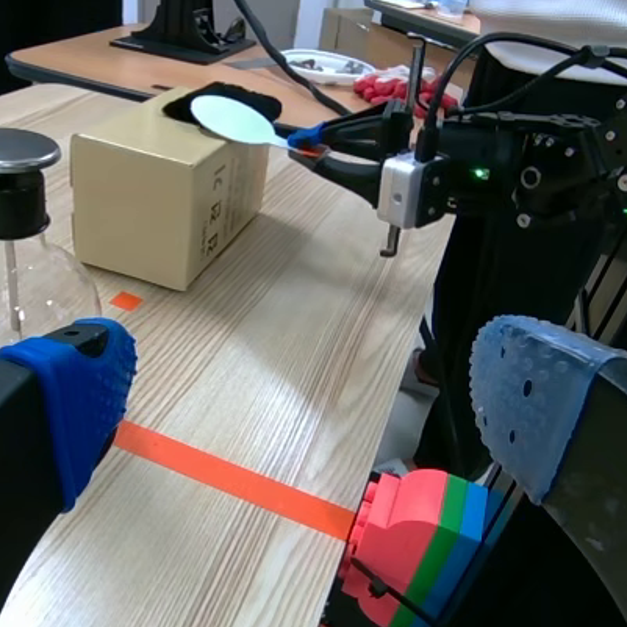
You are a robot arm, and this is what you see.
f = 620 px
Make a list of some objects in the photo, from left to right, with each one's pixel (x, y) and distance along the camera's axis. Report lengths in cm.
beige cardboard box: [158, 197], 43.5 cm
white bowl: [332, 64], 108.8 cm
beige cardboard box: [343, 30], 228.5 cm

